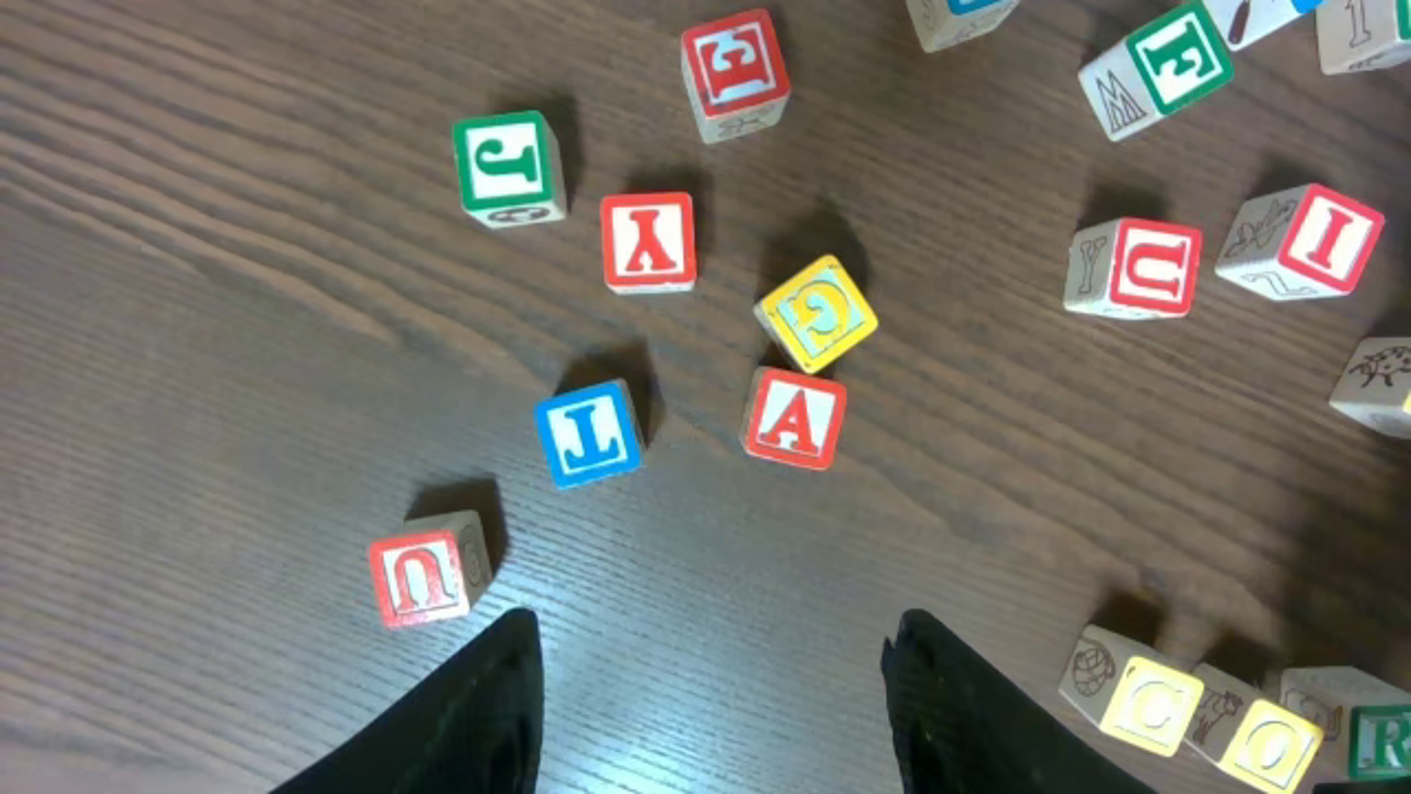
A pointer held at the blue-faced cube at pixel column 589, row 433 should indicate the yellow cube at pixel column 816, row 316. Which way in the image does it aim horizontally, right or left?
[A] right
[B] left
[A]
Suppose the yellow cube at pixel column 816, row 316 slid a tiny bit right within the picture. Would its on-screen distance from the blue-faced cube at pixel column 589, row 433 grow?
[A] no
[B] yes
[B]
